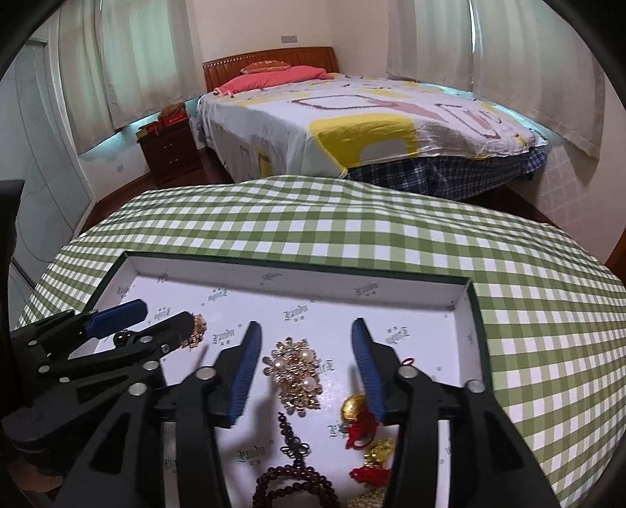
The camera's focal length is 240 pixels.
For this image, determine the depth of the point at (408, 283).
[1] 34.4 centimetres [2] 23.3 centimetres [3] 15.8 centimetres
3
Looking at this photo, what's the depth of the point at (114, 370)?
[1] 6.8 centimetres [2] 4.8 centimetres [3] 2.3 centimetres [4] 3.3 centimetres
1
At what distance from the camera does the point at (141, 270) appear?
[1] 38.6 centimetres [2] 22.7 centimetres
2
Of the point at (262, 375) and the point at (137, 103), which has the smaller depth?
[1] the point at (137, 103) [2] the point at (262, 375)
2
